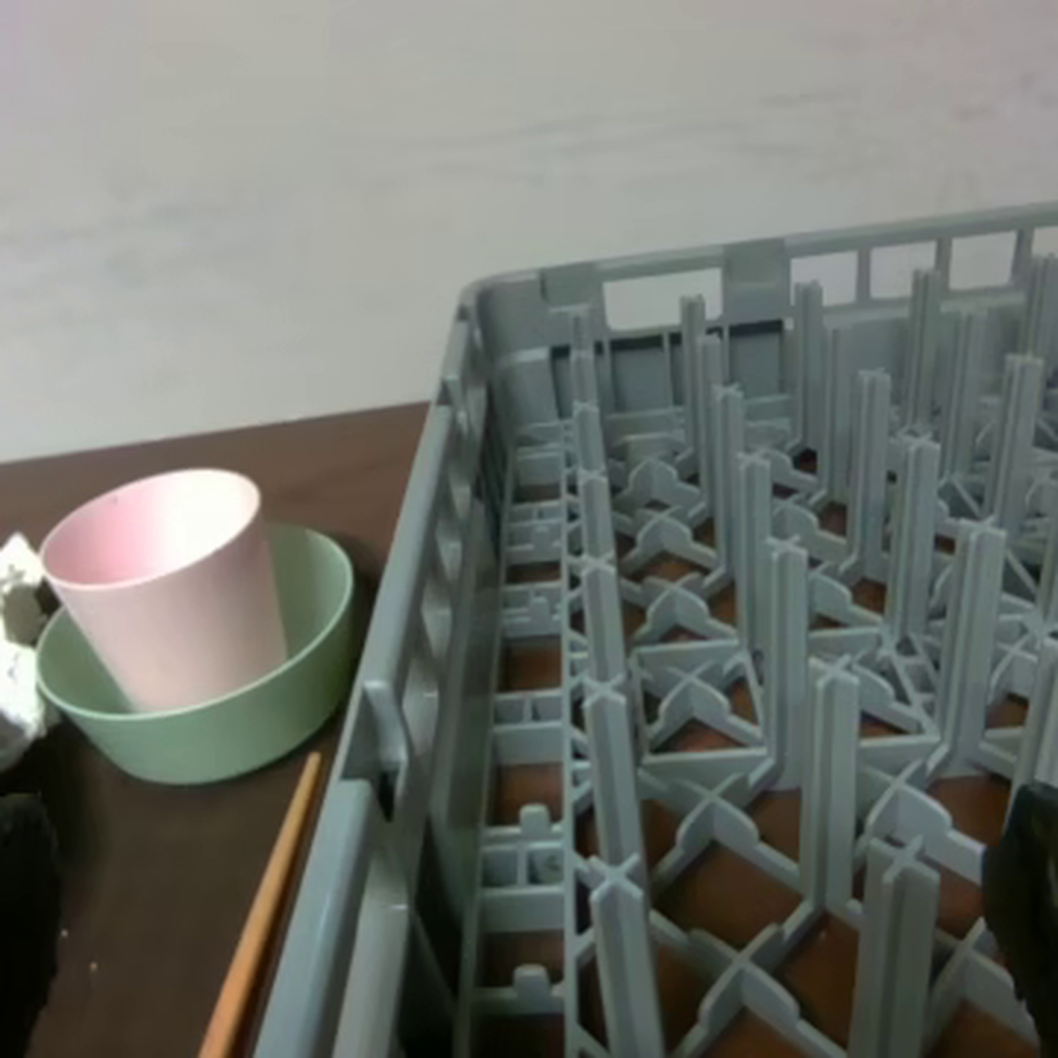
1. Do you think the pink cup located at column 213, row 627 is too wide for the gripper fingers if they open to 10 centimeters? True or false?
False.
2. Would the pink cup located at column 213, row 627 have to shift to the right or to the left to be centred horizontally in the shot?
right
3. How far should the pink cup located at column 213, row 627 move left/right, up/down and forward/back, in the camera's frame, to reach where the green bowl located at column 201, row 745 is? (Unit: cm) Use signs: + is left and down and forward.
0.5, 4.0, 0.2
